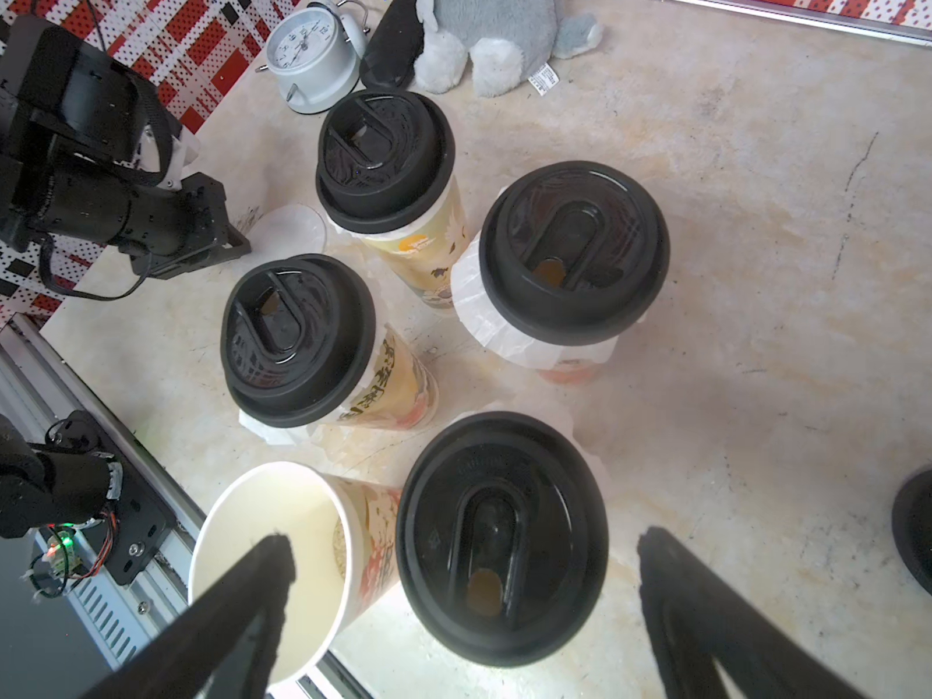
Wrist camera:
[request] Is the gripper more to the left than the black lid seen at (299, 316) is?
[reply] no
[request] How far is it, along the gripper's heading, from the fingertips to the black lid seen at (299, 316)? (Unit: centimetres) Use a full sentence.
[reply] The fingertips would come level with the black lid seen at (299, 316) after a forward move of 12.3cm.
